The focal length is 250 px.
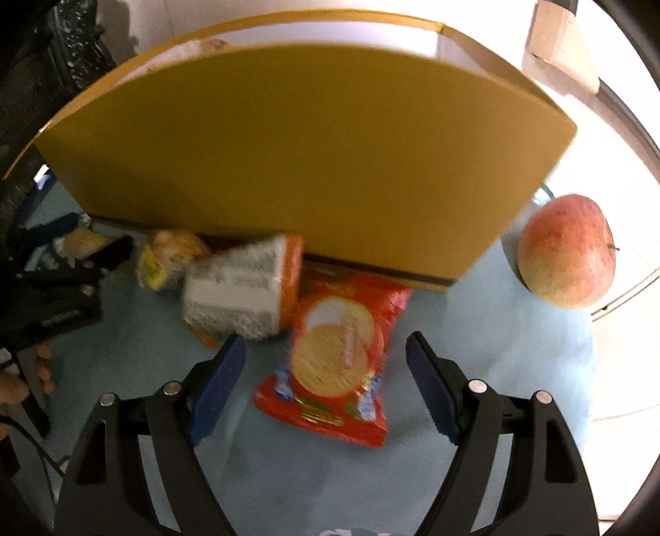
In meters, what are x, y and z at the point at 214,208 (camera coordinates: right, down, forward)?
(-0.052, -0.029, 0.107)

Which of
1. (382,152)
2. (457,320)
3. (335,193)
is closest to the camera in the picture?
(382,152)

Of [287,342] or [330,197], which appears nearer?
[330,197]

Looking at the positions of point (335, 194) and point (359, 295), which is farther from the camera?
point (359, 295)

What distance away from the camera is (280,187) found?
8.7 cm

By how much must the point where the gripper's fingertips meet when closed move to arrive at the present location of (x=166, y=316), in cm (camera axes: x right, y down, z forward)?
(-10.2, -0.8, 0.6)

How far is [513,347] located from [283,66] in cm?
17.6

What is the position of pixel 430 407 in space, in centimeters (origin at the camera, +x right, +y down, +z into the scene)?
(3.9, 5.1, 7.9)

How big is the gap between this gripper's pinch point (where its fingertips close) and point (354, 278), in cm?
3.5

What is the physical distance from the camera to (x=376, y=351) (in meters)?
0.11

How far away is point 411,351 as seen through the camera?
10.3cm

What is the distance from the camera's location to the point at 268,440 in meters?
0.10

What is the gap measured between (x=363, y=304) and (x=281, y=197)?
60mm

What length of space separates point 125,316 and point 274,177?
0.15 meters

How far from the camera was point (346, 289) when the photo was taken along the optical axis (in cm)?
12.2

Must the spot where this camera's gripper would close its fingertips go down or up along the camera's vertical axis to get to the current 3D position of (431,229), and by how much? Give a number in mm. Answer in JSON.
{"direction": "up", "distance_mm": 52}

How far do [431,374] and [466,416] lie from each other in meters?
0.02

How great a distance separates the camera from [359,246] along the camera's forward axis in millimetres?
114

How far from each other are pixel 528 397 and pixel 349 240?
0.15 m

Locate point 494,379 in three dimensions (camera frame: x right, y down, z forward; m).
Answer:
(0.097, 0.064, 0.114)

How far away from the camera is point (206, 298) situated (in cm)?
11.2

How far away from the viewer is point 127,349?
0.404 ft

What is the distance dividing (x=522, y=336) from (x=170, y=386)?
188 millimetres

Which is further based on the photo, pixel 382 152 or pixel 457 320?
pixel 457 320

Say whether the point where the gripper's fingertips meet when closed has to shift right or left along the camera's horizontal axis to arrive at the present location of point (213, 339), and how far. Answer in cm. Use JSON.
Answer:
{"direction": "left", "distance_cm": 6.2}

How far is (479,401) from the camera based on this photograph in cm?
6.1

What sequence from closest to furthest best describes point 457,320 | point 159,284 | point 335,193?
point 335,193 → point 159,284 → point 457,320
